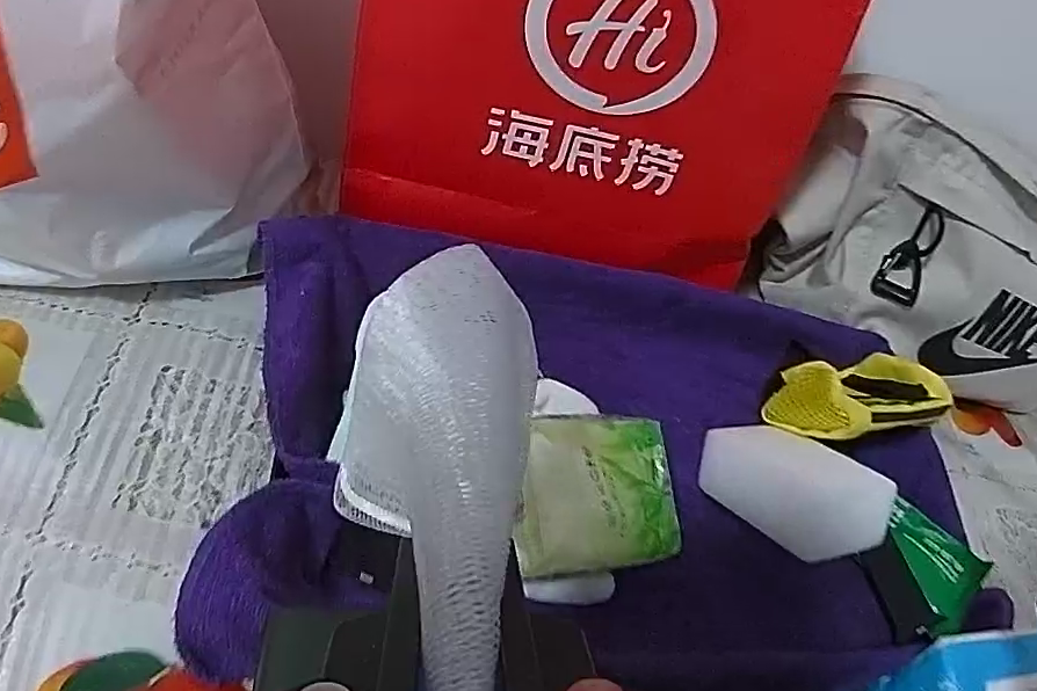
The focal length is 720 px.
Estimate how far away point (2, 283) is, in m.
0.30
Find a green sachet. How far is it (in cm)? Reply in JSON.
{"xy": [934, 560], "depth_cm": 28.2}
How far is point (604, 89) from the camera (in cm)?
29.9
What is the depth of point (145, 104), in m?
0.23
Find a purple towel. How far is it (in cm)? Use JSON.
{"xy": [754, 595], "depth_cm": 28.2}
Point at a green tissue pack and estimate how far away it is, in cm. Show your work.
Location: (597, 502)
Edge pixels: (581, 415), (601, 569)
Span in the image = √((601 − 581)² + (569 − 415)²) = 155 px
Real span ≈ 5.7 cm
Depth = focal length × real span / span in the image = 720 × 5.7 / 155 = 26.5 cm
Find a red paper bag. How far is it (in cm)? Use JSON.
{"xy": [615, 38], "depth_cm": 28.0}
